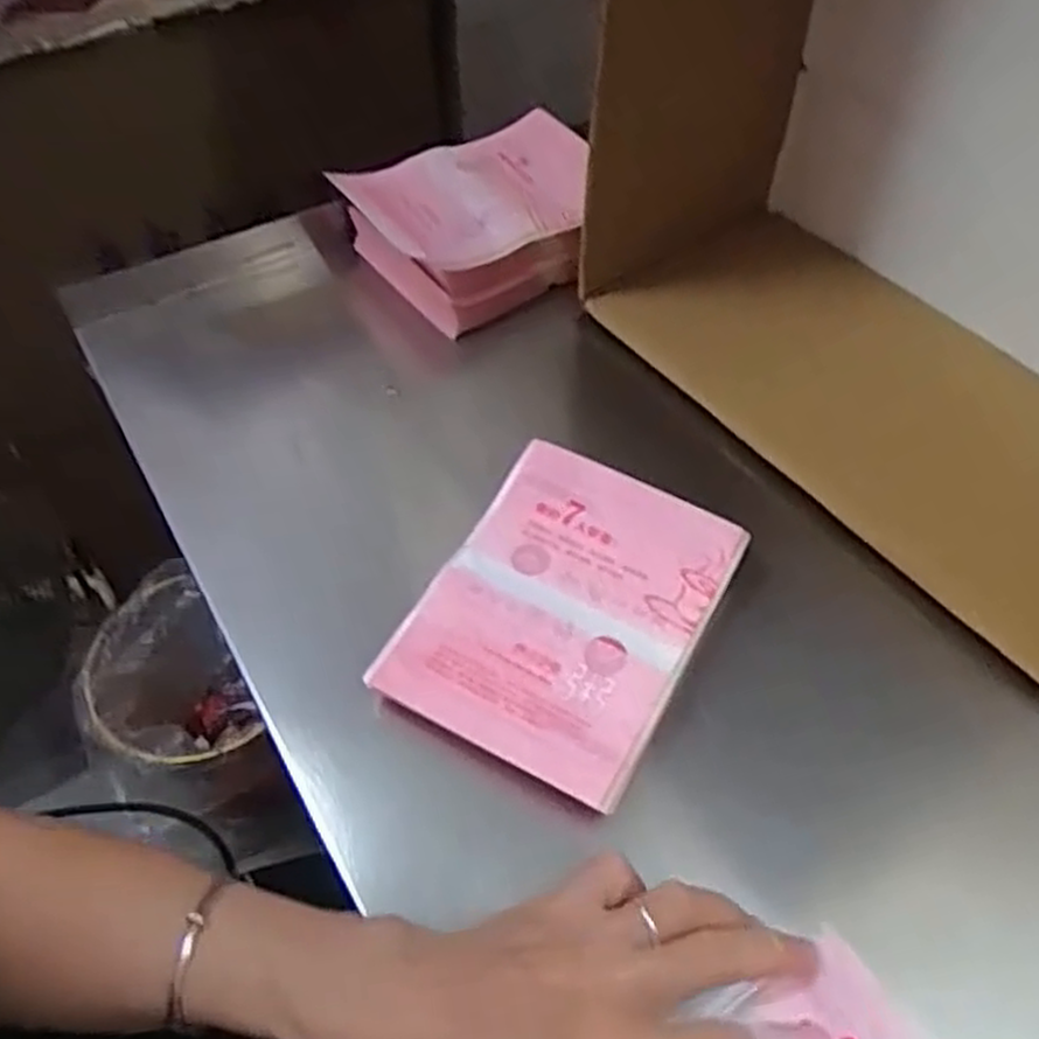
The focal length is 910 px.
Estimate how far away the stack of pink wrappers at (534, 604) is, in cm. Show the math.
Edges: (635, 477), (487, 752)
Real span ≈ 15.3 cm
Span in the image = √((635 − 487)² + (752 − 477)²) = 312 px
Depth = focal length × real span / span in the image = 910 × 15.3 / 312 = 44.6 cm
